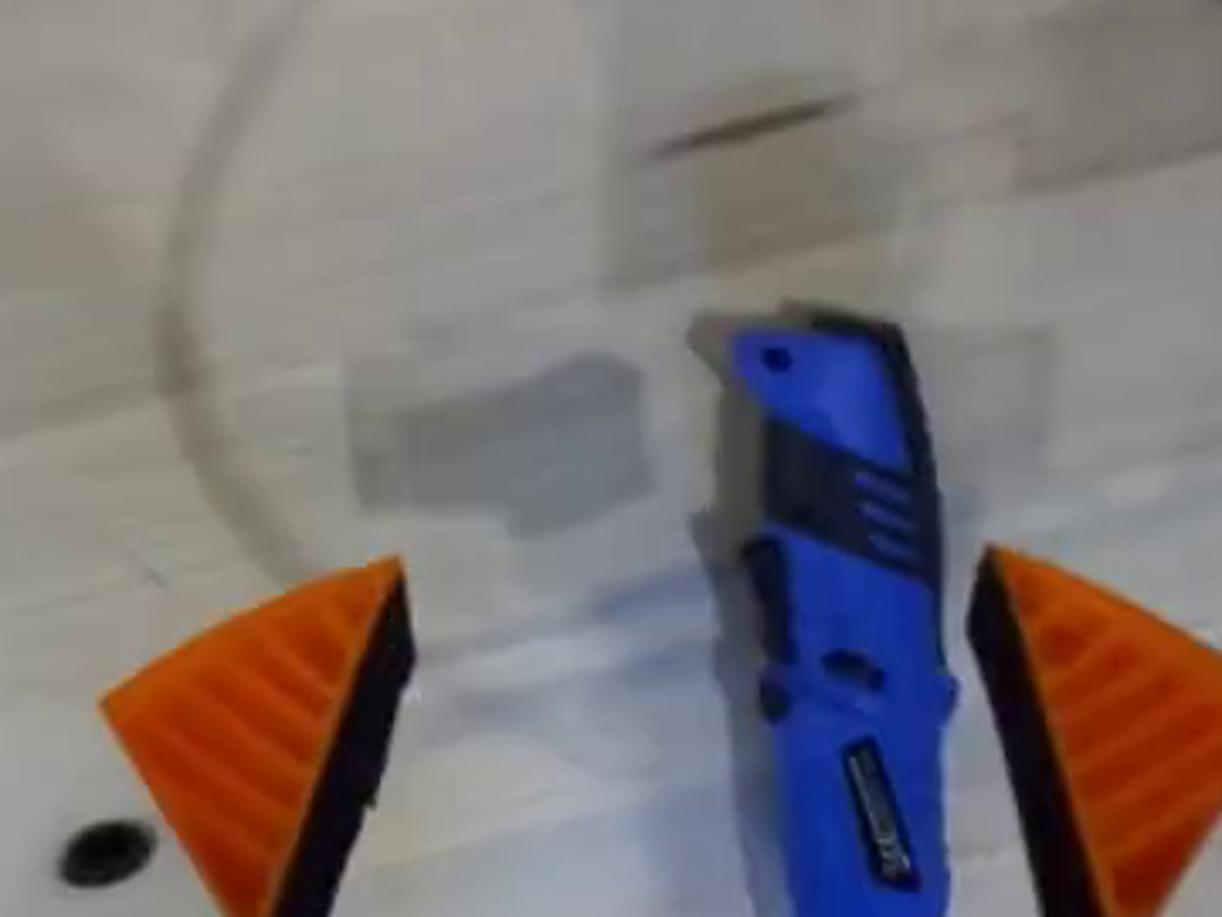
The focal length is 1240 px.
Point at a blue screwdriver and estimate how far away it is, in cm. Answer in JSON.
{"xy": [853, 725], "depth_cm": 32.5}
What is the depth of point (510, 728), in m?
0.353
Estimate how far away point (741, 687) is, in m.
0.361
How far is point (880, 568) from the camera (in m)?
0.317
